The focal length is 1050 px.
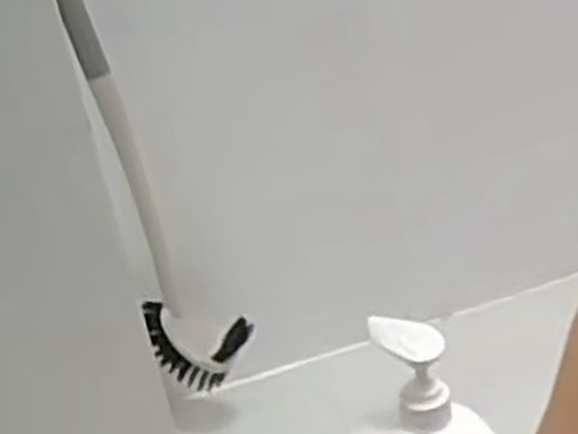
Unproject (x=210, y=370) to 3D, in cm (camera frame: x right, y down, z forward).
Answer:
(-7.5, 15.2, 105.3)

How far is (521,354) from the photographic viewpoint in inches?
49.84

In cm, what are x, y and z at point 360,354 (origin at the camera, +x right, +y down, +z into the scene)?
(8.4, 16.0, 121.5)

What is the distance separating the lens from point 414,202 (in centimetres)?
118.1

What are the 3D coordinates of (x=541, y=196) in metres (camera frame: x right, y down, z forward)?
(0.296, -0.024, 1.206)

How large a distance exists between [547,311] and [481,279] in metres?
0.097

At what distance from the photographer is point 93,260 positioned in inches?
41.60

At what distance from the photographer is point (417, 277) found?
1.229m

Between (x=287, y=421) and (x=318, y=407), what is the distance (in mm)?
39

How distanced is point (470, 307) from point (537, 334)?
0.321ft

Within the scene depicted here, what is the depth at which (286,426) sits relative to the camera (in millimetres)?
1175

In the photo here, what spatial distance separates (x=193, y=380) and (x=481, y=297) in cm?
37.7

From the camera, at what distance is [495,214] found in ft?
3.956

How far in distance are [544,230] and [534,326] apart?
0.399ft

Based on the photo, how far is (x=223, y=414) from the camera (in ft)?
3.774

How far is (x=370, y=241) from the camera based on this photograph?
118.8 centimetres

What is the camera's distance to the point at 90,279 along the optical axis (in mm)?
1058
